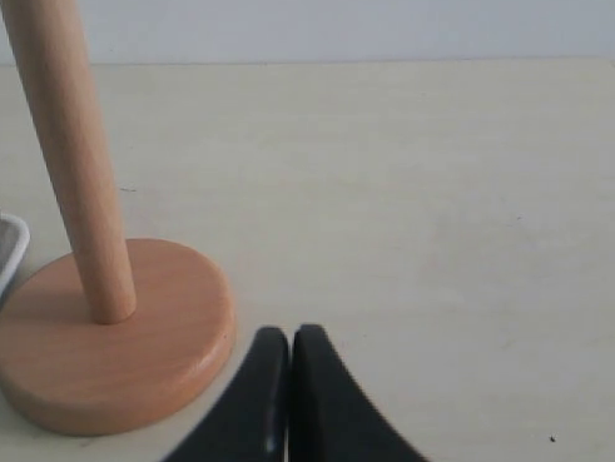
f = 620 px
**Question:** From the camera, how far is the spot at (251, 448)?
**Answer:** roughly 7.6 cm

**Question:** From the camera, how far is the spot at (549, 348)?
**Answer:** roughly 34.3 cm

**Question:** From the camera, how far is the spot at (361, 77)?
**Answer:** roughly 63.0 cm

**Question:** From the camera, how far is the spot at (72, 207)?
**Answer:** roughly 27.5 cm

